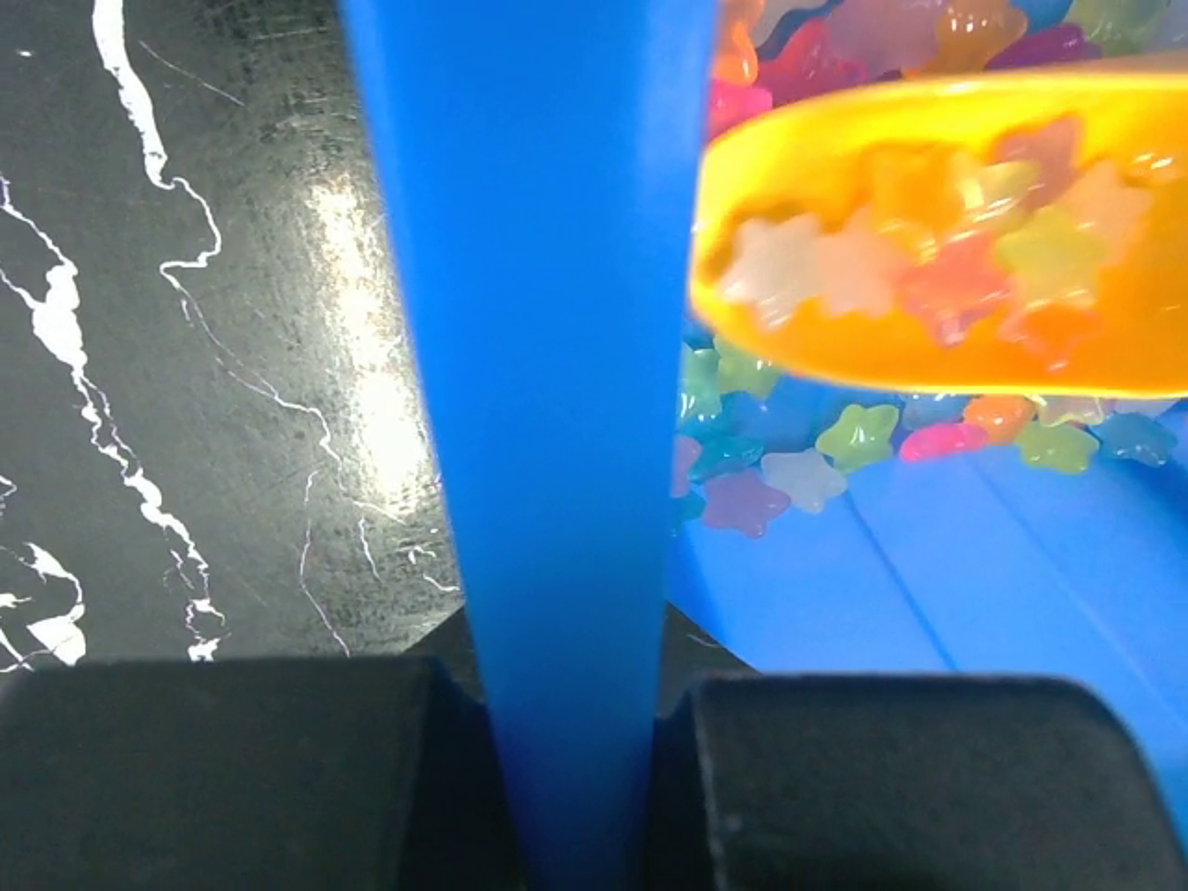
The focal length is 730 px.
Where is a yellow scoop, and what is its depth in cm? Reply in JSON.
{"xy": [789, 162], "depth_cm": 12.4}
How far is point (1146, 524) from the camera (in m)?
0.177
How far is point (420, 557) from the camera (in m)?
0.243
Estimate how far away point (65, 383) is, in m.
0.196
